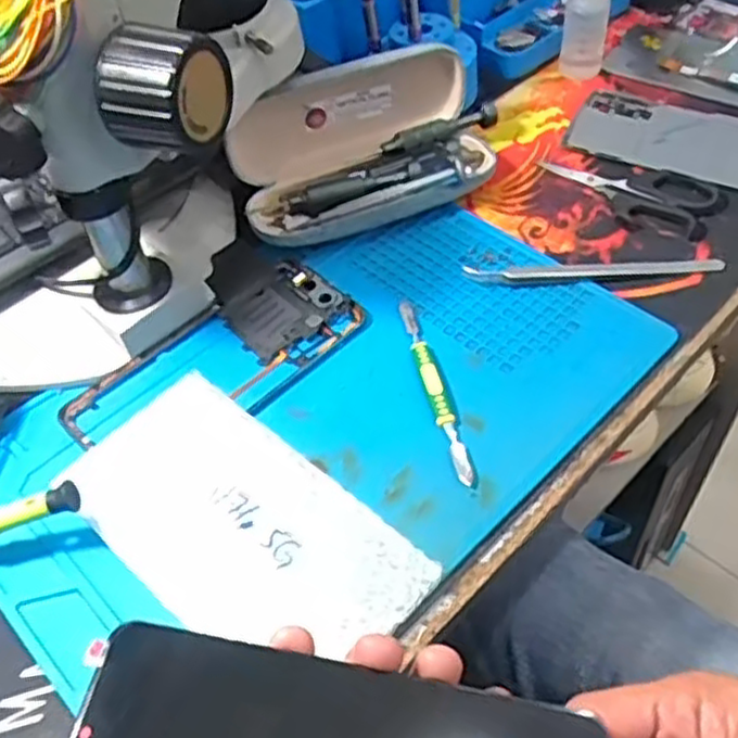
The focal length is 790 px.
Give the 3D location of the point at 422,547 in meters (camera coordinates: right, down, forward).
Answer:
(0.024, 0.081, 0.358)

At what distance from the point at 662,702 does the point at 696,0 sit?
57.0cm

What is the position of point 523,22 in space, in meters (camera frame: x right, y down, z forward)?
(0.115, -0.257, 0.586)

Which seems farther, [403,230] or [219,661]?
[403,230]

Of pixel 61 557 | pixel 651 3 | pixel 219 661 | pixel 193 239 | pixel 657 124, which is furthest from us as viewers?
pixel 651 3

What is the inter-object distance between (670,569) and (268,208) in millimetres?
839

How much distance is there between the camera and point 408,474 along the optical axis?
0.384 m

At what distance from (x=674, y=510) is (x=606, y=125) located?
24.04 inches

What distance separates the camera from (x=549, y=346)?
1.408ft

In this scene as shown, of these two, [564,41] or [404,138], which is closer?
[404,138]

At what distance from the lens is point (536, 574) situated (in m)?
0.515

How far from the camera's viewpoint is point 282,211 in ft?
1.589

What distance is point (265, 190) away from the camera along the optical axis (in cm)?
49.8

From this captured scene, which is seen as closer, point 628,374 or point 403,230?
point 628,374

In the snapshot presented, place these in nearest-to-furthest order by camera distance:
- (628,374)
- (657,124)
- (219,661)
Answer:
(219,661) → (628,374) → (657,124)

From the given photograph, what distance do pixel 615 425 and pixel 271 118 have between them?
277 millimetres

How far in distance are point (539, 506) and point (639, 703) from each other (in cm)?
12.1

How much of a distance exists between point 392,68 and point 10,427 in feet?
1.015

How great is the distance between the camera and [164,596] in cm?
34.7

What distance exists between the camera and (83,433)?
412 mm

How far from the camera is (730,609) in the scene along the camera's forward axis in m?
1.055

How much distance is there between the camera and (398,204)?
47.9 centimetres

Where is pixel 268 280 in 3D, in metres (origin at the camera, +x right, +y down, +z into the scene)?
(-0.059, -0.052, 0.464)
